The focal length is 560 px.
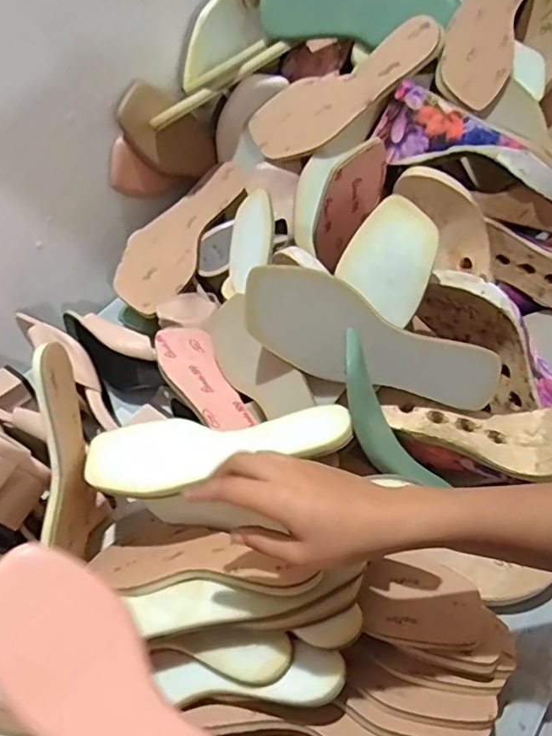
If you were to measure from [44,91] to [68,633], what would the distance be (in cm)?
52.8

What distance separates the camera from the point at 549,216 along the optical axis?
0.67 meters

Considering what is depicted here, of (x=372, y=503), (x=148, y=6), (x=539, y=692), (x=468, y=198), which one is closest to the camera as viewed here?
(x=372, y=503)

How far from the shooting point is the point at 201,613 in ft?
1.42

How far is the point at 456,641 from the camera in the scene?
0.41 metres

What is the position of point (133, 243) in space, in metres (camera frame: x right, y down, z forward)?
(-0.168, -0.144, 0.727)

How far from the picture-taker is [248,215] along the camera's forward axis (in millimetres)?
672

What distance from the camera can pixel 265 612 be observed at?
1.375ft

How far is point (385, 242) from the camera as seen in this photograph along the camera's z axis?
51.5 cm

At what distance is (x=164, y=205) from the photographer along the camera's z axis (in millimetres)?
783

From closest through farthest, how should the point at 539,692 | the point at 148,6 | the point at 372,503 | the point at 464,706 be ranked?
1. the point at 372,503
2. the point at 464,706
3. the point at 539,692
4. the point at 148,6

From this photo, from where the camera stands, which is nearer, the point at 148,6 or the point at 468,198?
the point at 468,198

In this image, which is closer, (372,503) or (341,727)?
(372,503)

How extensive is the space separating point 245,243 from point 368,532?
0.41 m

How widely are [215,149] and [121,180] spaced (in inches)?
5.45

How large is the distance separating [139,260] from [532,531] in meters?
0.56

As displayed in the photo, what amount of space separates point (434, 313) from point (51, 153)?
1.451 ft

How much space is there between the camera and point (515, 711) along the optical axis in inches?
16.79

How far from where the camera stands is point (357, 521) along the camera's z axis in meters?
0.33

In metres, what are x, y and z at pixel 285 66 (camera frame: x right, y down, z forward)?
(0.019, -0.396, 0.817)

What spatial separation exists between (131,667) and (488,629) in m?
0.28

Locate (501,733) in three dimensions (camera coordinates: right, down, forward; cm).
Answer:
(19.1, 31.0, 41.6)

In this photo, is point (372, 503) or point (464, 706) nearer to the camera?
point (372, 503)
